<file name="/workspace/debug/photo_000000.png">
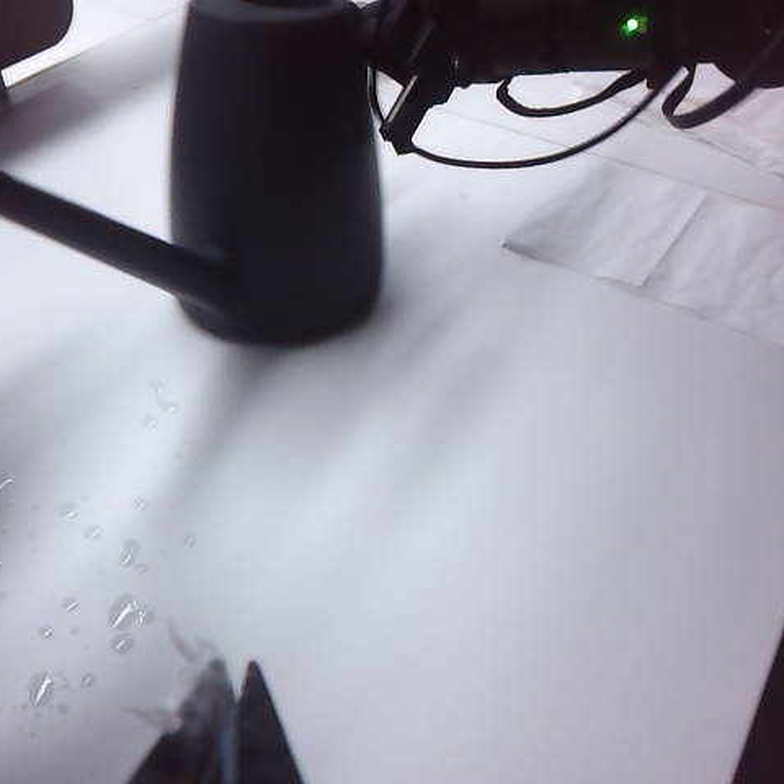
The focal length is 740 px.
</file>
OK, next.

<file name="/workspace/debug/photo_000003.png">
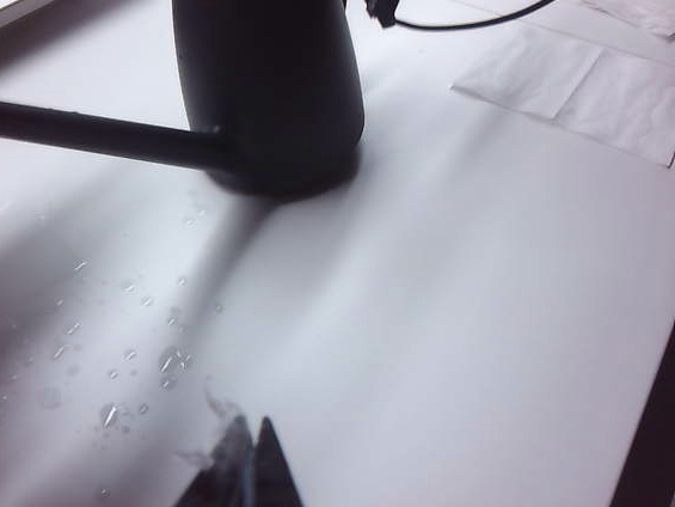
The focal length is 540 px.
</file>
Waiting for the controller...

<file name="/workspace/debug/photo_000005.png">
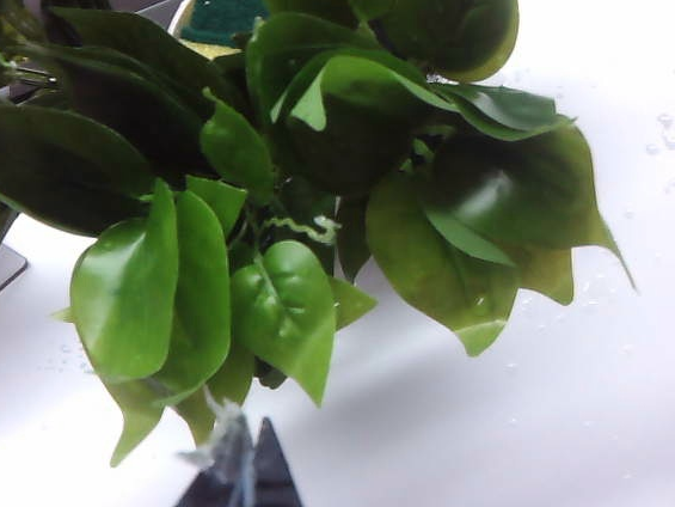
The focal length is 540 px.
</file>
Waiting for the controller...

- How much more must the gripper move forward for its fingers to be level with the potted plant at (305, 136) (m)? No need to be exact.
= 0.09
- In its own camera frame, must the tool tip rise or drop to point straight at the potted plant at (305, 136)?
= up
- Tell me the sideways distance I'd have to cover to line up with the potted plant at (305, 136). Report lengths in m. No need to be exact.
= right 0.01
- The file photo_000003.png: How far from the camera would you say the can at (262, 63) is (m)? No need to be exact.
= 0.36
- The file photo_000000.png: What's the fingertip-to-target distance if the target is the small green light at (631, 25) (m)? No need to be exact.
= 0.36
